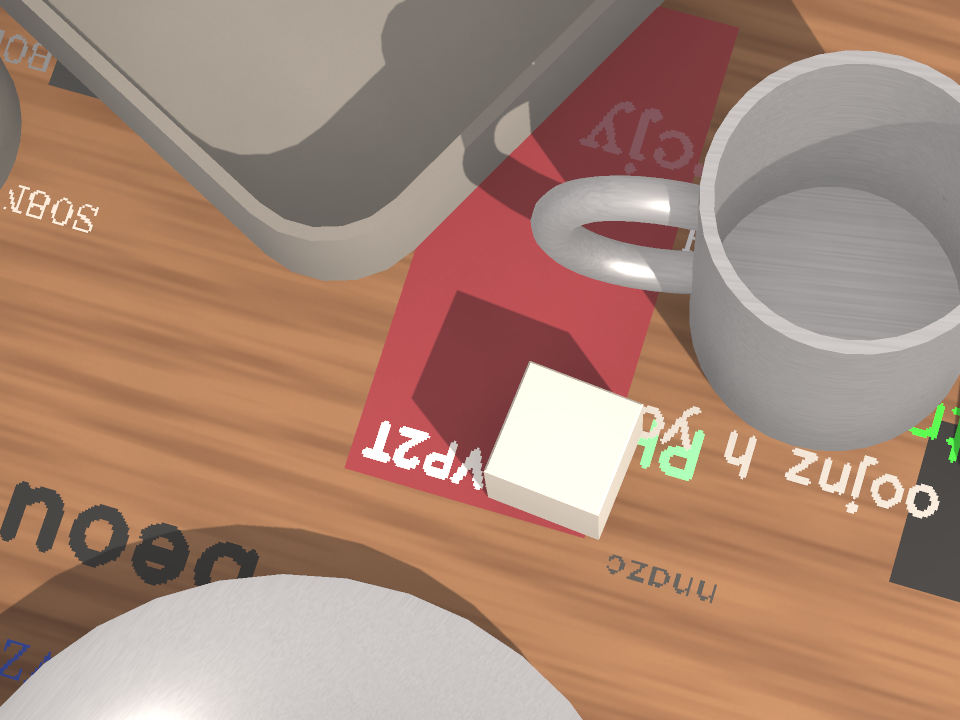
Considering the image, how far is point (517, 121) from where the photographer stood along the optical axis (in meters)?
0.710

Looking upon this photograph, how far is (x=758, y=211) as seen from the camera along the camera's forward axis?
2.346ft

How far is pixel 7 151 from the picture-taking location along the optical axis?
72.2 centimetres

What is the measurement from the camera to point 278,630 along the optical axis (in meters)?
0.683

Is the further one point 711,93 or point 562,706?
point 711,93

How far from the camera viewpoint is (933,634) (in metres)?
0.691

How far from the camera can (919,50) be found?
728mm

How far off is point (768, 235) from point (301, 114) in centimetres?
11.6

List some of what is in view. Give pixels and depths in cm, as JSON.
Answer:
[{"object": "mug", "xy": [810, 243], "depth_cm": 71.3}]

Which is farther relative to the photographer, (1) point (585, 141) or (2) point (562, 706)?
(1) point (585, 141)

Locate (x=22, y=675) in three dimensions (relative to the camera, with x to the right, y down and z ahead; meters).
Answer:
(-0.106, 0.073, 0.698)

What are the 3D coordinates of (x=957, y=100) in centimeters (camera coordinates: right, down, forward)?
(10.0, -5.4, 63.3)

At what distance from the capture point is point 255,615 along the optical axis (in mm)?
683

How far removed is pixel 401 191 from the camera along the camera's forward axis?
0.721 metres

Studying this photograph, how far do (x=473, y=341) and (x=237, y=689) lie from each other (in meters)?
0.100

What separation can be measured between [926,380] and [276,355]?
156mm

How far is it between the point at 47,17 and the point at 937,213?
0.212 metres
